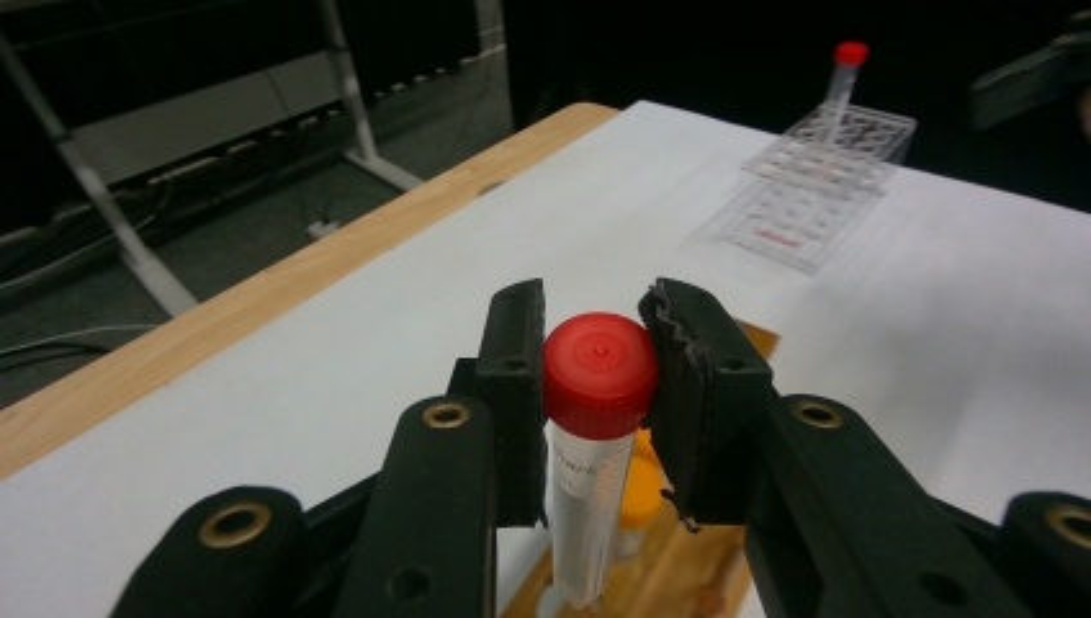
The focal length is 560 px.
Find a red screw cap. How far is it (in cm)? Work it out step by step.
Location: (600, 366)
Opposite edges: (600, 312), (600, 439)
Size in the image = 439 − 312 = 127 px
Physical size ≈ 2.1 cm
Depth = focal length × physical size ÷ size in the image = 560 × 2.1 ÷ 127 = 9.3 cm
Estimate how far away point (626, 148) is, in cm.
62.1
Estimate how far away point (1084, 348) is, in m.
0.37
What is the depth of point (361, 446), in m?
0.34
